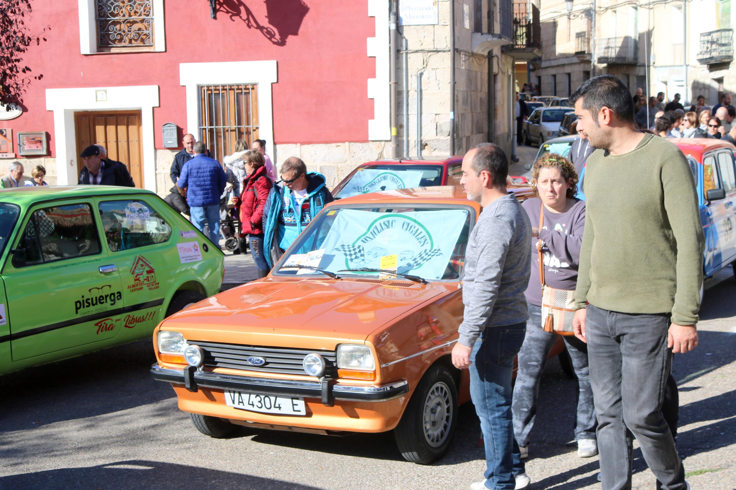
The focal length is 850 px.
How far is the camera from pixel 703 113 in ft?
51.3

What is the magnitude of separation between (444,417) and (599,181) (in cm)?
193

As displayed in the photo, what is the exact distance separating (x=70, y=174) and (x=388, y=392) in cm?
1348

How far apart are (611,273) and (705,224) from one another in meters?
5.40

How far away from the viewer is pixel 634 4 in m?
46.0

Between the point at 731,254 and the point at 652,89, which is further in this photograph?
the point at 652,89

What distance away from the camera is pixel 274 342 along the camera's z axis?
4622 mm

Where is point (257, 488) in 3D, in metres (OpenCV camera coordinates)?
(-0.60, 1.33, 4.58)

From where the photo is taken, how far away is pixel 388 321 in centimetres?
459

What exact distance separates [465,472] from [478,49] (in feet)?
48.3

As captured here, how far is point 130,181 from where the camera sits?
35.9ft

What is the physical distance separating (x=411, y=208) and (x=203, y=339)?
5.88 feet

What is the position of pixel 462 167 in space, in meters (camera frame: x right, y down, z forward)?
(0.47, -0.39, 4.27)

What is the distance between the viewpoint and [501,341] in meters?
4.14

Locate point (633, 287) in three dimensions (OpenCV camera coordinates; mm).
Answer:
(1108, 179, 3567)

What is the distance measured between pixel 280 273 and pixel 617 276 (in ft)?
9.28

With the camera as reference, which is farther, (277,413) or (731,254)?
(731,254)

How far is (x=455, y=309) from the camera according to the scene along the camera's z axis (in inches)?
201

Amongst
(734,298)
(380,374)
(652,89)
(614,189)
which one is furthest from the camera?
(652,89)

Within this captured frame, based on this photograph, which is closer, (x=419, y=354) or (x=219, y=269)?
(x=419, y=354)

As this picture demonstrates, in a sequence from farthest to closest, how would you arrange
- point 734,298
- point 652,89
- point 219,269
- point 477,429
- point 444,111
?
point 652,89
point 444,111
point 734,298
point 219,269
point 477,429

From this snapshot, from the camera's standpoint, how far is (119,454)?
17.0ft

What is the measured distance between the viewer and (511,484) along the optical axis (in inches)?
167
